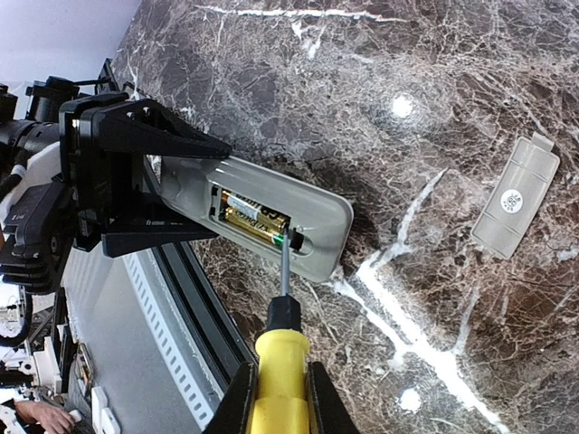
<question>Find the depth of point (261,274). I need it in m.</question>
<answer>Estimated at 0.216 m.</answer>
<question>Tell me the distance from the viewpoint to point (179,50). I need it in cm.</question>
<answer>About 31.9 cm.</answer>
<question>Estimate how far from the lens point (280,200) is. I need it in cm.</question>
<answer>The depth is 15.7 cm.</answer>
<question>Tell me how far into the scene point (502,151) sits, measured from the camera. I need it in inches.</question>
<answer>Roughly 4.8 in from the viewpoint.</answer>
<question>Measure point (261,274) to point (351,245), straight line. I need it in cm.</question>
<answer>Somewhere around 7.3 cm.</answer>
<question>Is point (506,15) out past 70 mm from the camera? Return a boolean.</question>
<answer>true</answer>
